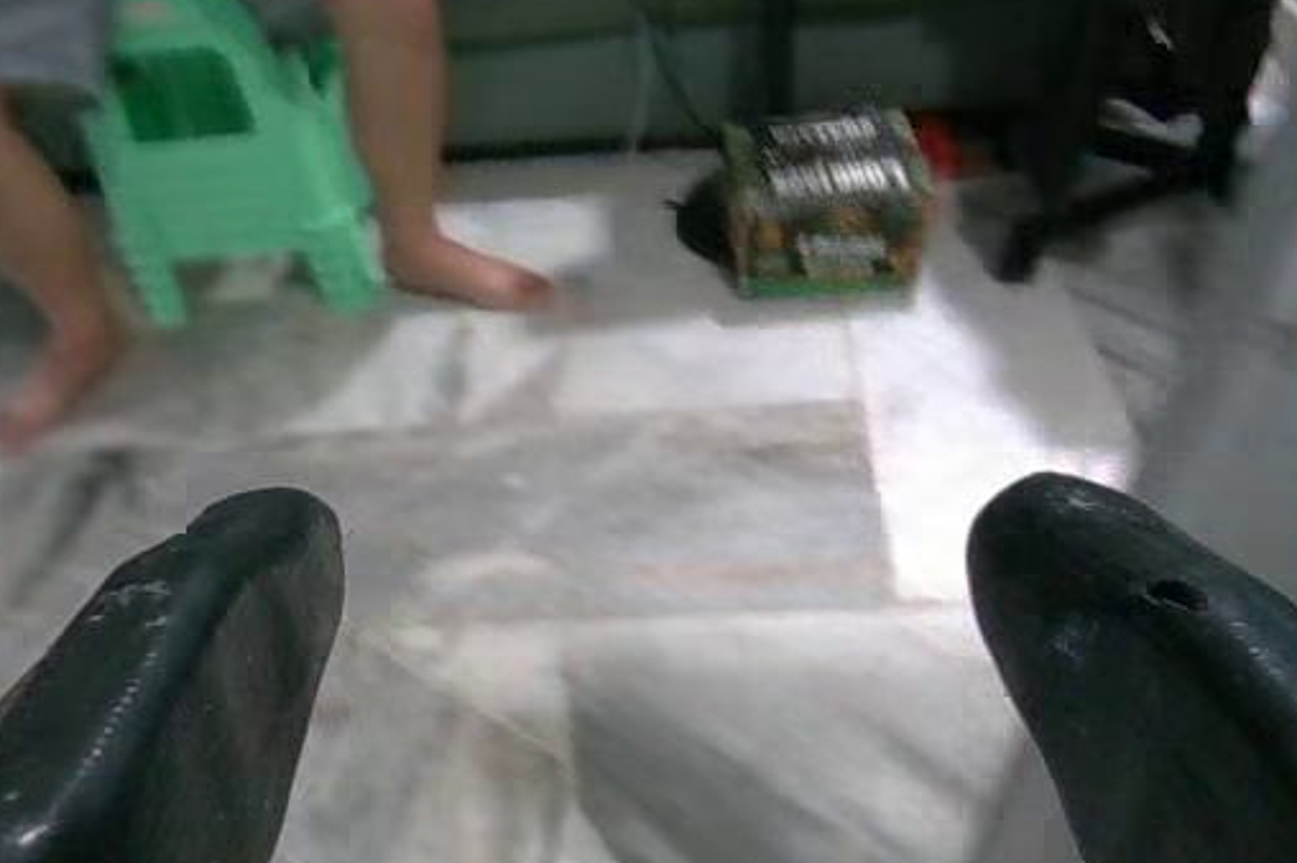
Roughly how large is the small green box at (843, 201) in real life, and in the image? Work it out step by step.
Physical size ≈ 23.0 cm
Edge pixels: (732, 210), (933, 195)
Apparent size = sqrt((933 - 732)^2 + (210 - 195)^2) = 202 px
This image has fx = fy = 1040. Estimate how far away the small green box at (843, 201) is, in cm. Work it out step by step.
Distance = focal length * physical size / apparent size = 1040 * 23.0 / 202 = 118.4 cm
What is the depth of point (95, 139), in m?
1.248
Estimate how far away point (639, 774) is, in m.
0.863
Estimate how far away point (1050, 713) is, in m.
0.095
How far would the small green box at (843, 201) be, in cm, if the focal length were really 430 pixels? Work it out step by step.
Distance = focal length * physical size / apparent size = 430 * 23.0 / 202 = 49.0 cm
